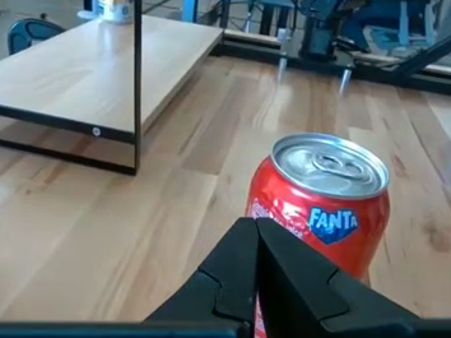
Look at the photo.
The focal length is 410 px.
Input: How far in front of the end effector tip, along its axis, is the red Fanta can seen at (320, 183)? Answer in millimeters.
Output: Approx. 65 millimeters.
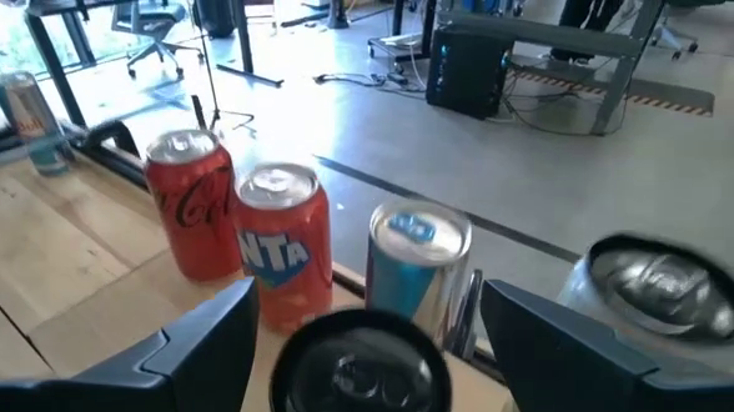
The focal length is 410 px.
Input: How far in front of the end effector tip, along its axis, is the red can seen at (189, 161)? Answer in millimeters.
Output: Approx. 191 millimeters.
